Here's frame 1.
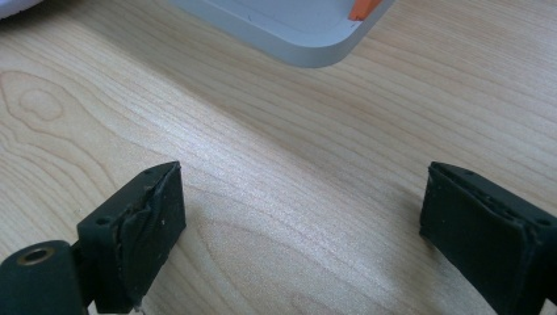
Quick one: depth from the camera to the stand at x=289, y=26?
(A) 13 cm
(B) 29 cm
A
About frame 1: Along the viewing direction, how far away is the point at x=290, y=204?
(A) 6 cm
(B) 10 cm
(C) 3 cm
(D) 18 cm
B
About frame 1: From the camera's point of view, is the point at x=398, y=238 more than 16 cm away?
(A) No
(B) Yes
A
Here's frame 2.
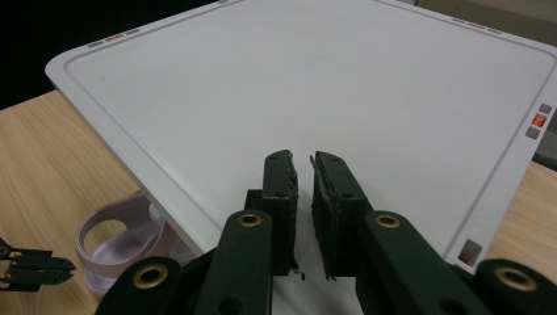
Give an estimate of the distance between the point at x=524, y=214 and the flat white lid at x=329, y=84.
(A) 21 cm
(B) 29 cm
B
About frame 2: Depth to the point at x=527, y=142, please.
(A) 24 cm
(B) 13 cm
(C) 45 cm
B
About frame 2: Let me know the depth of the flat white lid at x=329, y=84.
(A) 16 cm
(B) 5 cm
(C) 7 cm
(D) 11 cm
A
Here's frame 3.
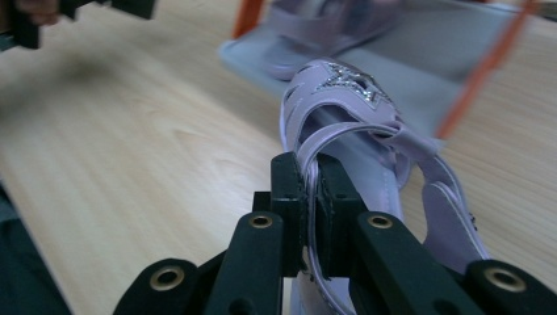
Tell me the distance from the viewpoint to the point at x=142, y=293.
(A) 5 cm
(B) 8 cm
A
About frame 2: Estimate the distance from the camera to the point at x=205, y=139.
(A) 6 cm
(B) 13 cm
B
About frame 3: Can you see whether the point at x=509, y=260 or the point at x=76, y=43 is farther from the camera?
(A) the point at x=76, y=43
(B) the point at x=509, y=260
A
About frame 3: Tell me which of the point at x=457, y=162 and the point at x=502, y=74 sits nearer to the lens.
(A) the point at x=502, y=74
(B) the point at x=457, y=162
B
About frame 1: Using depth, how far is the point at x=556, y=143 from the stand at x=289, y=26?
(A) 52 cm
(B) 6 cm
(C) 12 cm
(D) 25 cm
C
